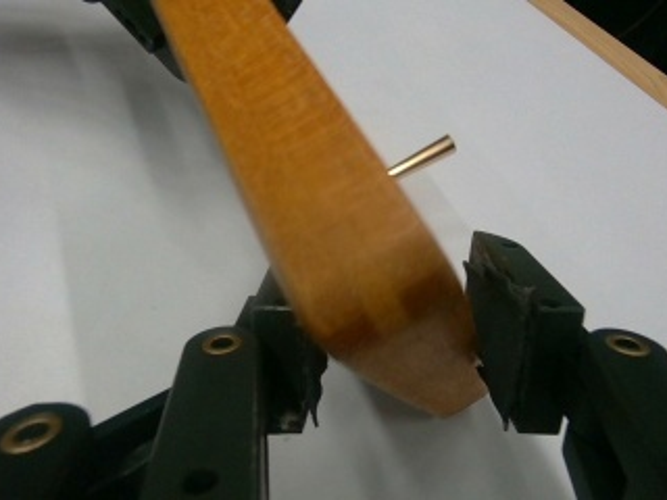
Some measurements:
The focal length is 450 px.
- Do you think pixel (9, 284) or pixel (84, 140) is closer to the camera? Answer in a sentence.
- Pixel (9, 284) is closest.
- Next, the distance between pixel (9, 284) and pixel (322, 415). Answer in a sentence.
- I'd say 12.1 cm.
- What is the Euclidean distance between pixel (111, 340) and pixel (84, 140)? Tell me briefly.
- About 10.7 cm, straight-line.
